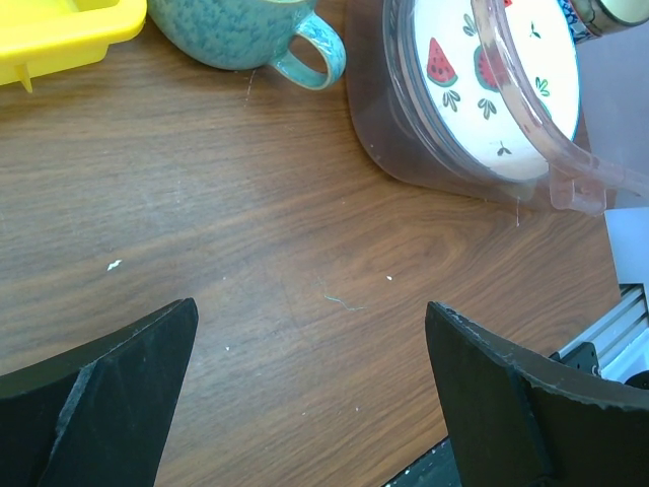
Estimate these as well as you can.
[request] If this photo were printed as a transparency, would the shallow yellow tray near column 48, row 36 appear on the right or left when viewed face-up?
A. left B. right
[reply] A
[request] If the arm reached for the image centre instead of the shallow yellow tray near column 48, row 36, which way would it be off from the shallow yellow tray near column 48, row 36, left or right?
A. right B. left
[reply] A
